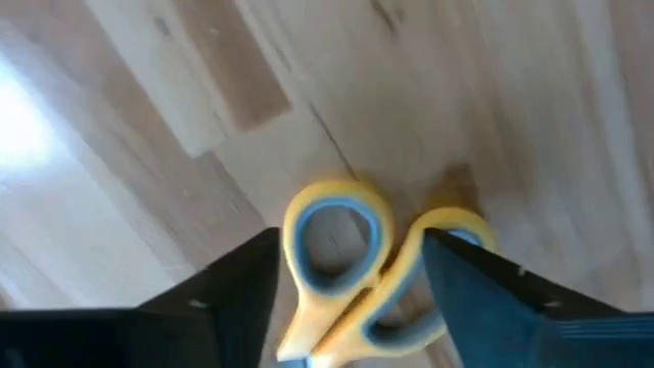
Is pixel column 103, row 219 set back farther from the camera than pixel column 74, row 19? True or false? -> True.
From where this photo was taken, how far away is the yellow-handled scissors at column 352, row 255 (inches)? -> 4.9
distance camera pixel column 428, row 150
In inches, please. -> 4.4
Pixel column 122, row 126 vs pixel column 279, row 305, which is nearer the lens? -> pixel column 122, row 126
I'd like the distance from the camera to pixel column 512, row 195. In inches, please. -> 4.5
